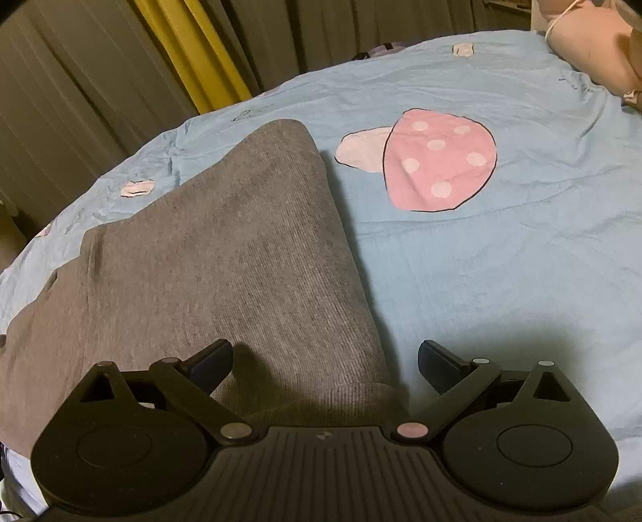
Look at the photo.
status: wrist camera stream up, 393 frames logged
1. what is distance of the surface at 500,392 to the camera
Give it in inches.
3.1 inches.
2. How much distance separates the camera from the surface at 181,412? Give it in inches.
2.5 inches.
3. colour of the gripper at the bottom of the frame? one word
Black
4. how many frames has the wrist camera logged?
393 frames
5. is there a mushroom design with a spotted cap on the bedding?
Yes, there's a mushroom with a spotted cap on it.
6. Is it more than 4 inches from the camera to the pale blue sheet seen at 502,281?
Yep.
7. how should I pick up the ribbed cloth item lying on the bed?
Pinch a raised fold or edge of the fabric and lift slowly so it doesn't drag the sheet along.
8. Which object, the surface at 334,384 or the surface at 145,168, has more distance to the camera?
The surface at 145,168.
